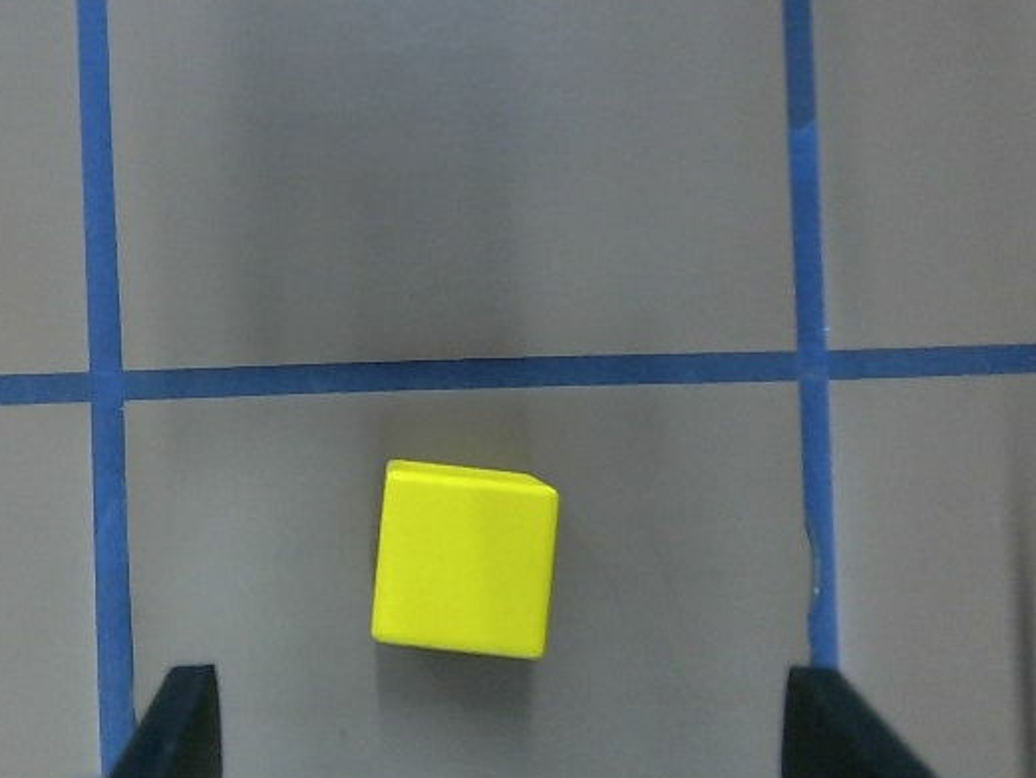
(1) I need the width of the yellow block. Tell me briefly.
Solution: Roughly 5.2 cm.
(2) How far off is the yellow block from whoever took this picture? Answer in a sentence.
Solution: I'd say 27.6 cm.
